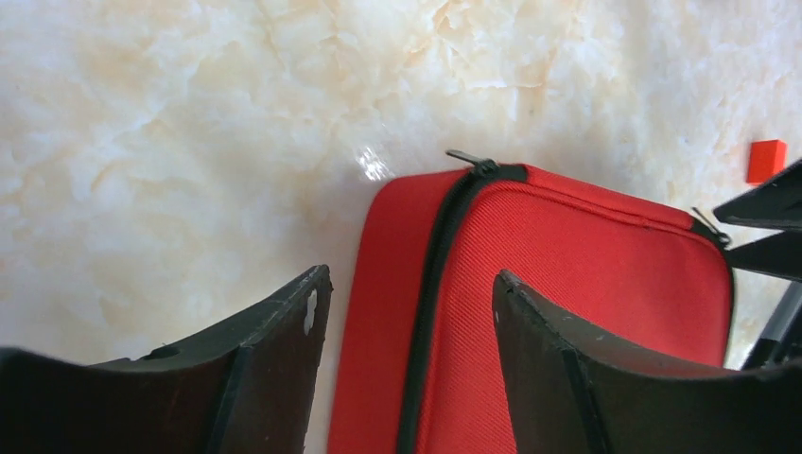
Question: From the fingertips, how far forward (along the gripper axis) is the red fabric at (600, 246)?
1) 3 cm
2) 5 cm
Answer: 2) 5 cm

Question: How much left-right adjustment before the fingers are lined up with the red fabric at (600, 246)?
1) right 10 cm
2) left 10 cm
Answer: 1) right 10 cm

